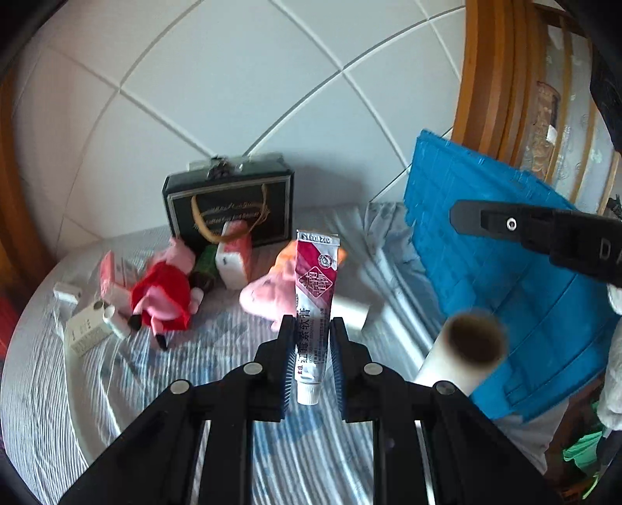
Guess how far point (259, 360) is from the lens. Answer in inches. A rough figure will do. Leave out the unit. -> 3
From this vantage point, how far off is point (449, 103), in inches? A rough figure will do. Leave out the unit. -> 24
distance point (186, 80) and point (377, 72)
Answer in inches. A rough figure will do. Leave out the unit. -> 20
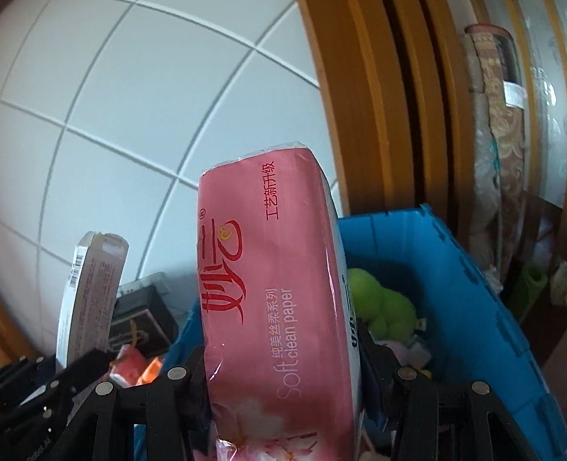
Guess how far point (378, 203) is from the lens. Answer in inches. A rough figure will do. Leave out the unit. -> 28
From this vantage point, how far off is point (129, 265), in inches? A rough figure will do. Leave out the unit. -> 29
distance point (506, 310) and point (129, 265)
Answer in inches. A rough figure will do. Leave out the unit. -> 36
